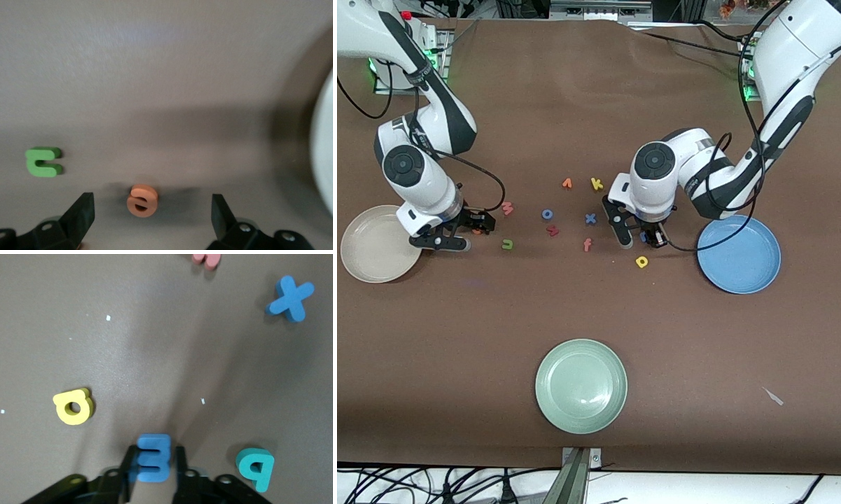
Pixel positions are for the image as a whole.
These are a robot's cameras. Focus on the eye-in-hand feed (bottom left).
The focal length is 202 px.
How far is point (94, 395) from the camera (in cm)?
15.0
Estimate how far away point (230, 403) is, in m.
0.15
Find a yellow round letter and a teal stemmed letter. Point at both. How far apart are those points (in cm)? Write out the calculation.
Yellow round letter: pixel (74, 406), depth ~ 15.2 cm
Teal stemmed letter: pixel (255, 467), depth ~ 15.4 cm
Offset in the image plane ~ 14.6 cm
Depth offset = 15.4 - 15.2 = 0.2 cm
Distance = sqrt(offset in the image plane**2 + depth offset**2) = sqrt(14.6**2 + 0.2**2) = 14.6 cm
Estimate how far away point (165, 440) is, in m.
0.15
